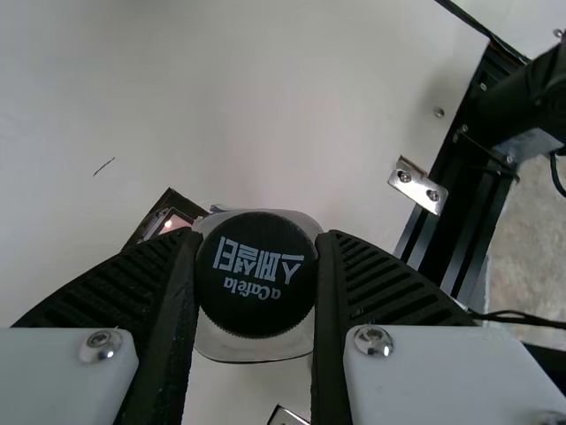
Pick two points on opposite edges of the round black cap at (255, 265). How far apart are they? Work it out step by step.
True size ≈ 3.9 cm
Opposite edges: (252, 337), (258, 212)
Apparent size = √((258 − 252)² + (337 − 212)²) = 125 px
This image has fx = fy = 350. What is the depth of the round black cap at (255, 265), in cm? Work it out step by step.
Distance from the camera = focal length × true size ÷ apparent size = 350 × 3.9 ÷ 125 = 10.9 cm
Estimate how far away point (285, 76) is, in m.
0.367
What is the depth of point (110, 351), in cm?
6.5
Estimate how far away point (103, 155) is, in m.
0.306
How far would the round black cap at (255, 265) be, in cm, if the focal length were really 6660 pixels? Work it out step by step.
Distance from the camera = focal length × true size ÷ apparent size = 6660 × 3.9 ÷ 125 = 207.8 cm
